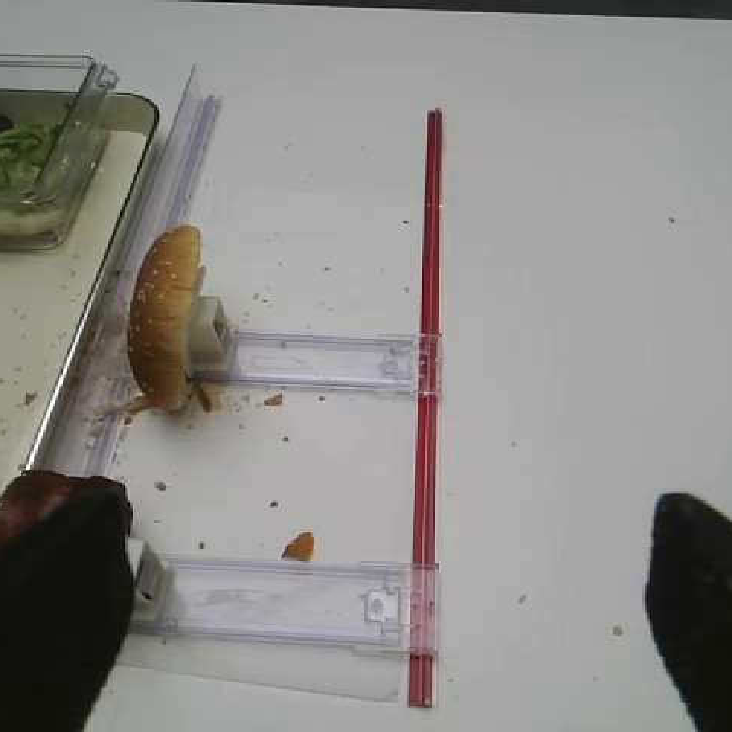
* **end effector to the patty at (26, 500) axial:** 0.153 m
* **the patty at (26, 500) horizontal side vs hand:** Left
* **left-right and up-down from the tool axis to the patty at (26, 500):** Left by 0.141 m / down by 0.092 m
